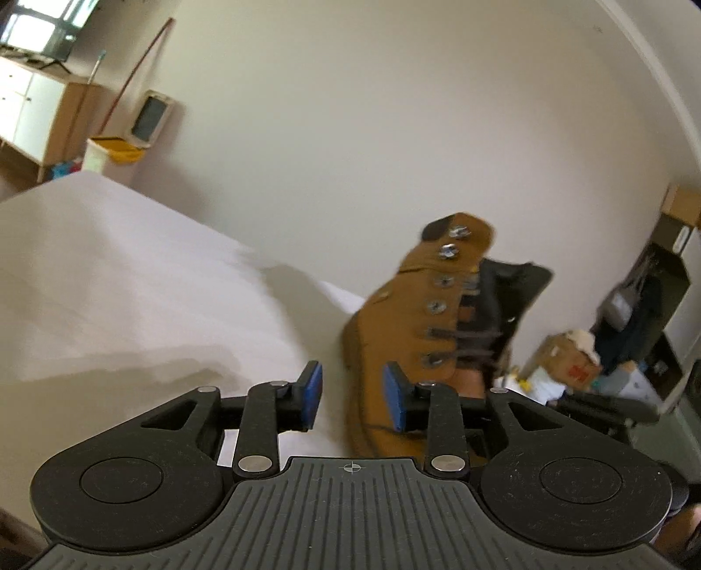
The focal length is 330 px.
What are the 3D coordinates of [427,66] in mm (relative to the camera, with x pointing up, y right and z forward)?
(1049, 361, 1269)

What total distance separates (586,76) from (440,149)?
1066 mm

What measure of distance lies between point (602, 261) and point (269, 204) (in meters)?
2.035

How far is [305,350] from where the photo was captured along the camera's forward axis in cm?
30.0

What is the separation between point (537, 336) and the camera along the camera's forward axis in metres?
1.865

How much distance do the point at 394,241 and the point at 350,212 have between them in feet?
0.857

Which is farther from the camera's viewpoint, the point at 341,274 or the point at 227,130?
the point at 341,274

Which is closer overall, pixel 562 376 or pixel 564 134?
pixel 564 134

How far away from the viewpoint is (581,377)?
166.1cm

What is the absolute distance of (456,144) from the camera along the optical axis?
1.427 m

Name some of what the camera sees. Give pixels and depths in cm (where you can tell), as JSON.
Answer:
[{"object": "white table", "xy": [109, 272], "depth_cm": 21.0}, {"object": "tan boot", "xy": [394, 333]}]

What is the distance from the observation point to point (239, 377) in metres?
0.218

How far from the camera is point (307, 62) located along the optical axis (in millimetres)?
1261

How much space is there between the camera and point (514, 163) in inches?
57.07

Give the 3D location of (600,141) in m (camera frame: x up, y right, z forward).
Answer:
(0.844, 1.430, 1.346)

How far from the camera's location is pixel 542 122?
1342mm

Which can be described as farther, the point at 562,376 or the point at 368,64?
the point at 562,376

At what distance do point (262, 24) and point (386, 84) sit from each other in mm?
688
